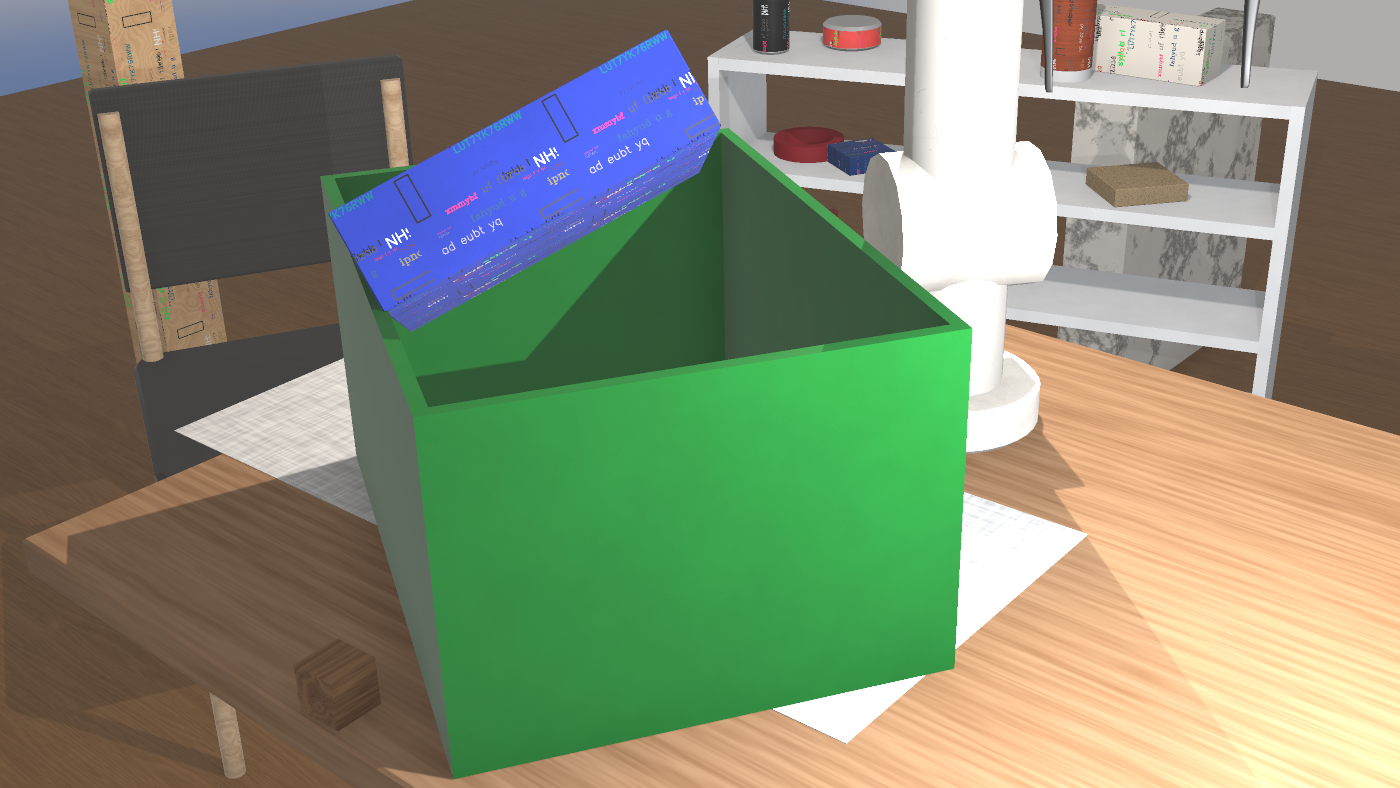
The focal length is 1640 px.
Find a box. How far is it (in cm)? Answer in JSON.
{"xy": [530, 183], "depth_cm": 92.6}
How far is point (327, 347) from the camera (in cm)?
236.6
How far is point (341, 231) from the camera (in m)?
0.917
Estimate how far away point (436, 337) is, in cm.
120.7
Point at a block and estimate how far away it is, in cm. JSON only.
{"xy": [337, 684], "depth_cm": 92.3}
